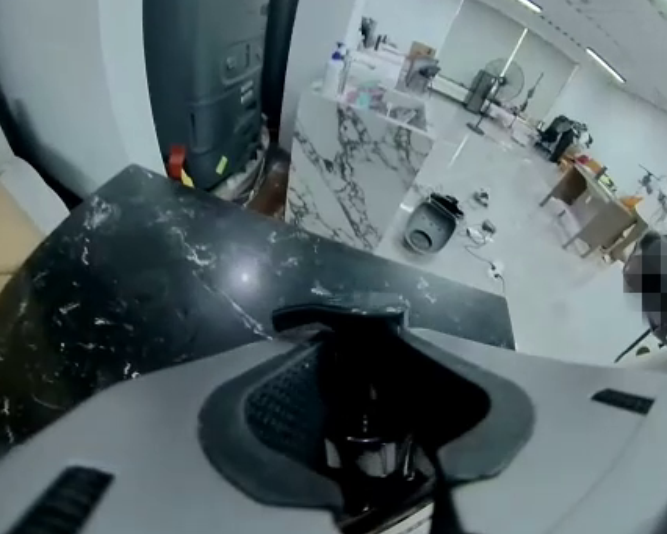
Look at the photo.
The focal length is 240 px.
Operator: Find the tall grey bin and give the pixel. Return JSON.
Robot: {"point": [219, 35]}
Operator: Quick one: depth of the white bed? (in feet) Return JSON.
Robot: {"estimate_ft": null}
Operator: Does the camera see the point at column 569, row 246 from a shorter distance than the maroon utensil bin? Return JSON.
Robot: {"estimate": null}
